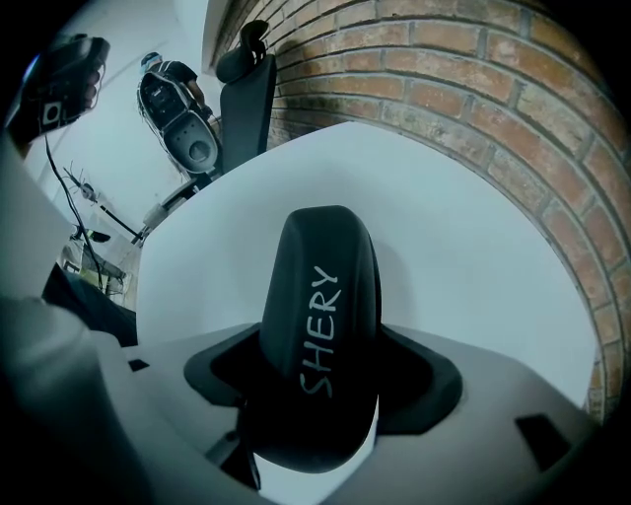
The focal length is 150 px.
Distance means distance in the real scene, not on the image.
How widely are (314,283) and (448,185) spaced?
24.0 cm

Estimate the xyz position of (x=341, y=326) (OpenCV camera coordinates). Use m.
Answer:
(0.014, 0.041, 0.076)

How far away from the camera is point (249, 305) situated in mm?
126

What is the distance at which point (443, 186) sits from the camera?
0.545 ft

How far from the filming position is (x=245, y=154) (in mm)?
424

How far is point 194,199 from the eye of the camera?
23.4cm

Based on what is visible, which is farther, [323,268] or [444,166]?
[444,166]

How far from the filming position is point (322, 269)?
0.091m

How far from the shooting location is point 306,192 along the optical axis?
190 millimetres

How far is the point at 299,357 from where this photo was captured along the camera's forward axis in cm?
7.1

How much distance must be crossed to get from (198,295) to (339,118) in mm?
541

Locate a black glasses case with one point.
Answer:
(320, 316)

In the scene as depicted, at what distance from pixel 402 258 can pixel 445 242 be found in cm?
5.7

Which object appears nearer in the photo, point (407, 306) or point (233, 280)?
point (407, 306)

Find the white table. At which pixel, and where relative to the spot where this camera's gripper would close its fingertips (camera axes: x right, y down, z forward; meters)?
[453, 246], offset (0.151, -0.060, 0.018)

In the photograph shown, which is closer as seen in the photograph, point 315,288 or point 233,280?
point 315,288

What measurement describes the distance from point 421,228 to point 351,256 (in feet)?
0.349

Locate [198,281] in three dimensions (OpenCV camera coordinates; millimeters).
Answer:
(-137, 34, 145)

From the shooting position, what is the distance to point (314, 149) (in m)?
0.255
